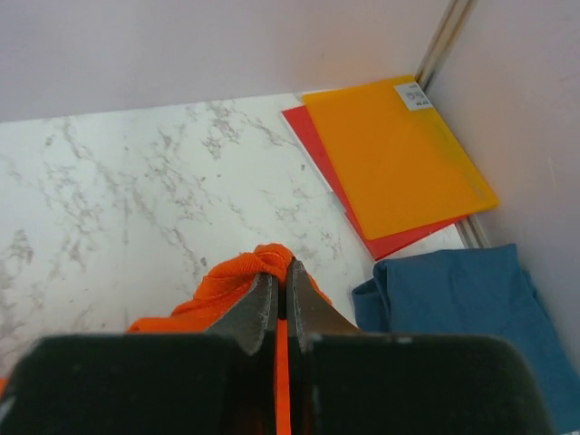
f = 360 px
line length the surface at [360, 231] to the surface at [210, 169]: 0.265 meters.
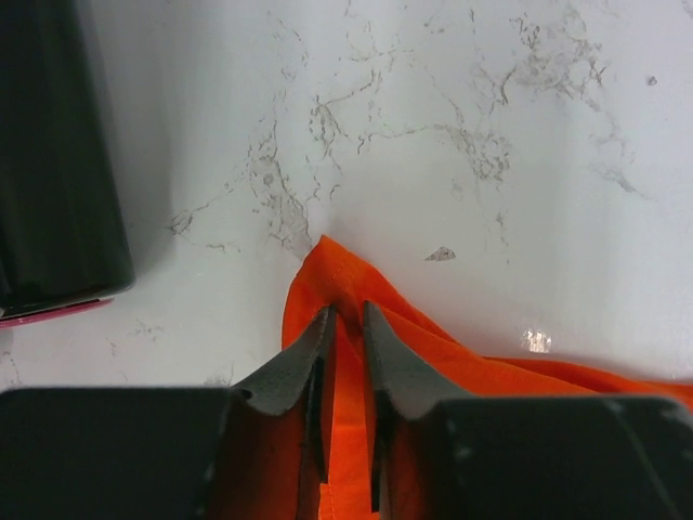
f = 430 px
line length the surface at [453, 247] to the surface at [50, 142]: 0.147 meters.
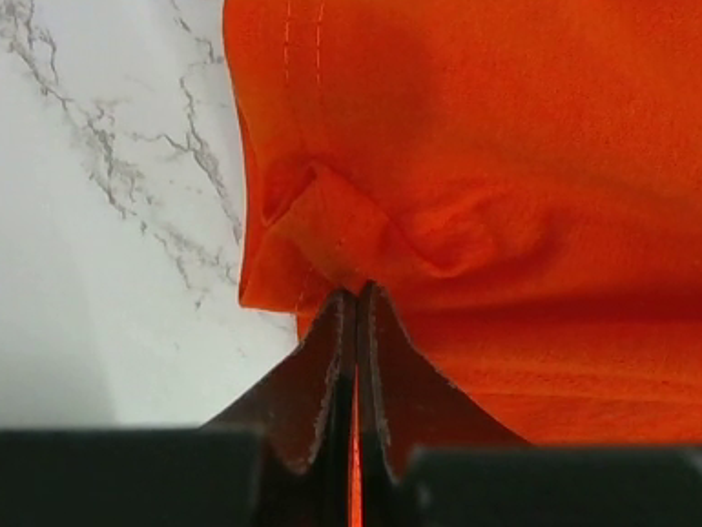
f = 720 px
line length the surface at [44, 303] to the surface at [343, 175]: 0.084 meters.
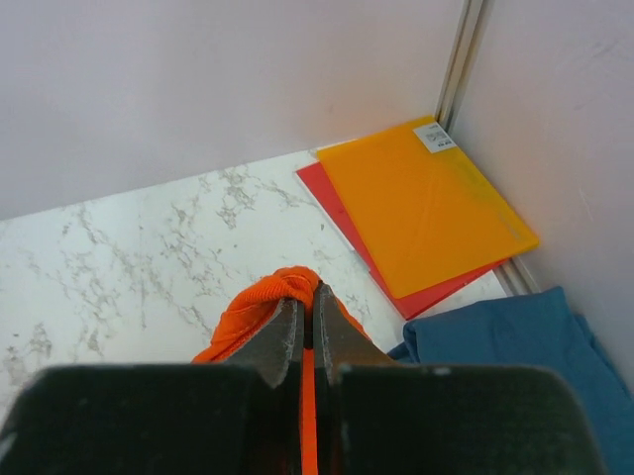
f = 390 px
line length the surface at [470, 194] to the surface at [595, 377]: 0.302 meters.
